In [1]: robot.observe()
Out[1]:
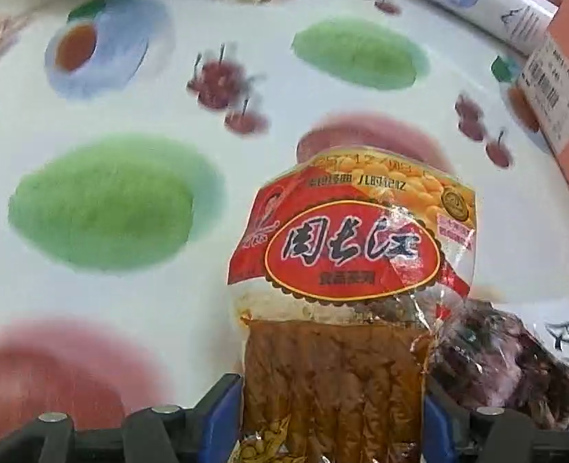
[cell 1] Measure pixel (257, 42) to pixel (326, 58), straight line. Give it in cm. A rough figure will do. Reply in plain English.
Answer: Taking depth into account, pixel (257, 42) and pixel (326, 58) are 5 cm apart.
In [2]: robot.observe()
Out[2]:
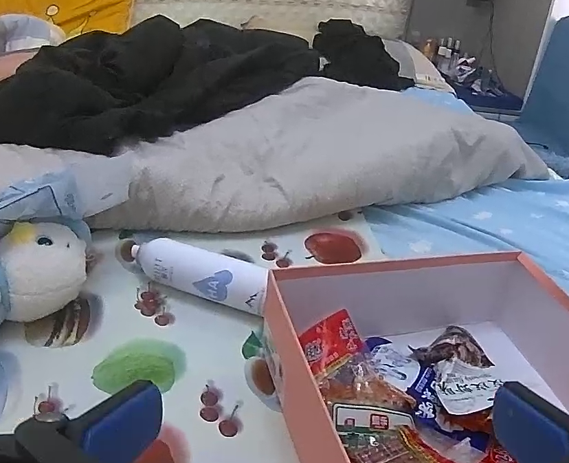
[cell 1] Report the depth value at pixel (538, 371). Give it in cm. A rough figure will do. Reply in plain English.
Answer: The depth of pixel (538, 371) is 19 cm.
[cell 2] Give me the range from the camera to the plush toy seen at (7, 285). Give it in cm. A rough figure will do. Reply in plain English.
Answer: Looking through the camera, the plush toy seen at (7, 285) is about 52 cm away.
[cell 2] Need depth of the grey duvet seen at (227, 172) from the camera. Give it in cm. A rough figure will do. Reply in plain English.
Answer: The camera depth at the grey duvet seen at (227, 172) is 81 cm.
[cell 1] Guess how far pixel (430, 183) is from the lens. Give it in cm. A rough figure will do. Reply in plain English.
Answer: The z-distance from the camera to pixel (430, 183) is 16 cm.
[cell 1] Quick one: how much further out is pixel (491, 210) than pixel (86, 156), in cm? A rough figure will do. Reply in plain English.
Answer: The depth of pixel (491, 210) exceeds that of pixel (86, 156) by 4 cm.
